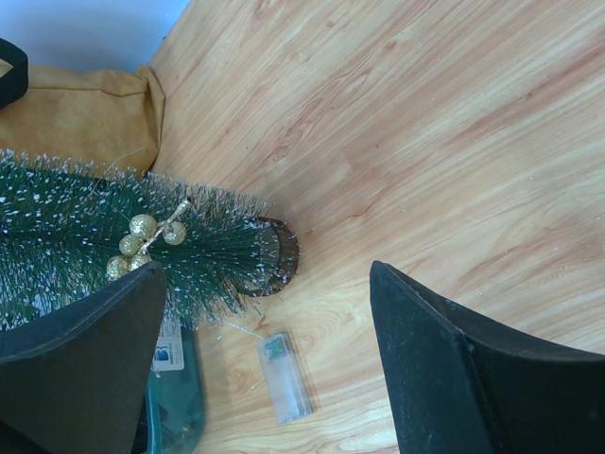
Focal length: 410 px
The gripper should back off from the gold ornament sprig at (146,229); which way should it move sideways? Format: JSON
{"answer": "right"}

Is the small gold ball pick at (174,234) situated farther than 3 inches from the tips of the gripper's fingers, straight-line? Format: JSON
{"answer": true}

